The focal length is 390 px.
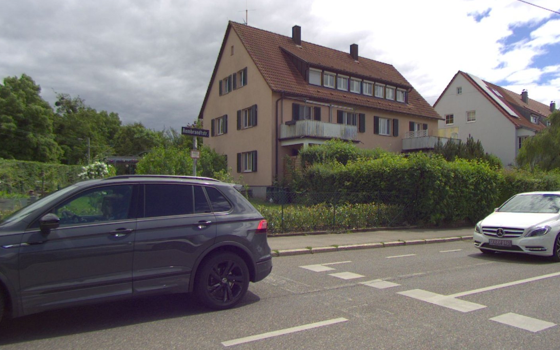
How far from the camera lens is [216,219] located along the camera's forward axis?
487 centimetres

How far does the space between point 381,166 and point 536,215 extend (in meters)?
7.28

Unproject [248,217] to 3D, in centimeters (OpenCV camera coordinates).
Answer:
(-42, 55, 517)

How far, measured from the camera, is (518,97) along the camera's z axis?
165 ft

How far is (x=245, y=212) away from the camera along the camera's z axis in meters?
5.17

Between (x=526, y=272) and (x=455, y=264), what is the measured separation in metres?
1.21

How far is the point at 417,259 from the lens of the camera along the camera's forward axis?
8.36 metres

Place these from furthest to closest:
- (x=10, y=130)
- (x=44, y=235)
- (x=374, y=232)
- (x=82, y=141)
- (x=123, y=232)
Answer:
(x=82, y=141), (x=10, y=130), (x=374, y=232), (x=123, y=232), (x=44, y=235)

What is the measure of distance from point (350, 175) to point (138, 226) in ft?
44.7

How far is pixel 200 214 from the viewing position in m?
4.78

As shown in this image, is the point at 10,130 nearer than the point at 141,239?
No

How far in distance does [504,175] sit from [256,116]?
1424cm

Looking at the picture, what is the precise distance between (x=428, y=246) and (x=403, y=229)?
320 cm

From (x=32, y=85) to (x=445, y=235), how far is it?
238 ft

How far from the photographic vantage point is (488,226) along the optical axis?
9.51m

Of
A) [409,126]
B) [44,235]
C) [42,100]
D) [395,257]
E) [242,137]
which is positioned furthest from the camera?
[42,100]

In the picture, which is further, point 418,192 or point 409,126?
point 409,126

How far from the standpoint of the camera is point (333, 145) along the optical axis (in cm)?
2074

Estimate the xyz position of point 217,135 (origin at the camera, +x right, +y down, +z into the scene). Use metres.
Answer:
(-4.76, -2.92, 29.69)

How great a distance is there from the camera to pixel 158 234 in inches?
176

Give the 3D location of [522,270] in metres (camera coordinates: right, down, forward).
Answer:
(4.39, 1.66, 7.05)

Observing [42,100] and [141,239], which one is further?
[42,100]

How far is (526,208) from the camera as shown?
371 inches
